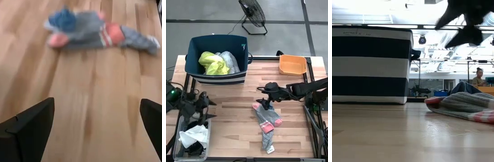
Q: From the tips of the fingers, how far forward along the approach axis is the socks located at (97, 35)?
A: 37.5 cm
